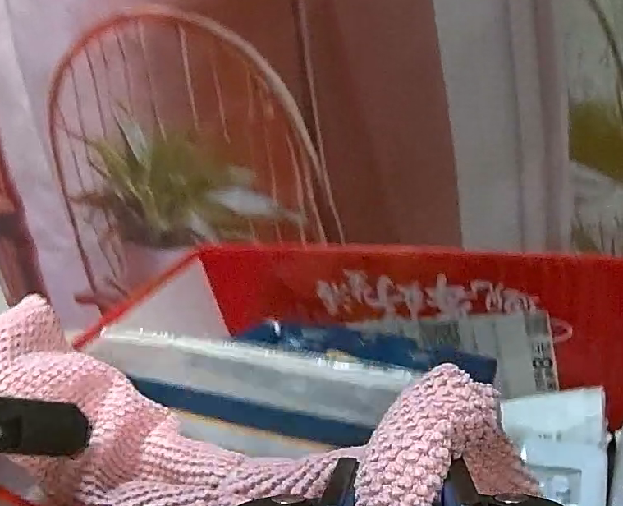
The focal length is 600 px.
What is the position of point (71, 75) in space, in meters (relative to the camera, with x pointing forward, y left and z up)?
(0.665, 0.285, 0.213)

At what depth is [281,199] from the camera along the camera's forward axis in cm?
57.0

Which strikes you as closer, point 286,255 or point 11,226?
point 286,255

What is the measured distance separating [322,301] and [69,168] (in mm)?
495

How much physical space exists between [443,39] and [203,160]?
264 millimetres

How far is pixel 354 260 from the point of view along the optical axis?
361 mm

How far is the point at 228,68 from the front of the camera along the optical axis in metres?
0.54

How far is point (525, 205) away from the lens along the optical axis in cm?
48.1

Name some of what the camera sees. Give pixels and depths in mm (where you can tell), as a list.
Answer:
- cloth (165, 443)
- white packet (551, 419): 289 mm

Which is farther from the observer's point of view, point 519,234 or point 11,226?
point 11,226

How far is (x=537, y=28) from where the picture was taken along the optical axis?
0.41 meters

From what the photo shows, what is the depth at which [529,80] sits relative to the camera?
1.417ft

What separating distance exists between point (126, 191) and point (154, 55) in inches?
6.67

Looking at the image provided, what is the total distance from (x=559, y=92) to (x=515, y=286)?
19.4 centimetres

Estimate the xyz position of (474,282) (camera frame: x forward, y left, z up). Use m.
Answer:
(0.328, -0.089, -0.016)

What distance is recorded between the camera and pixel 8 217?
89.4 cm

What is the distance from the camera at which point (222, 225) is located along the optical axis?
2.021ft

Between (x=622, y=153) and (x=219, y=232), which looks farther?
(x=219, y=232)
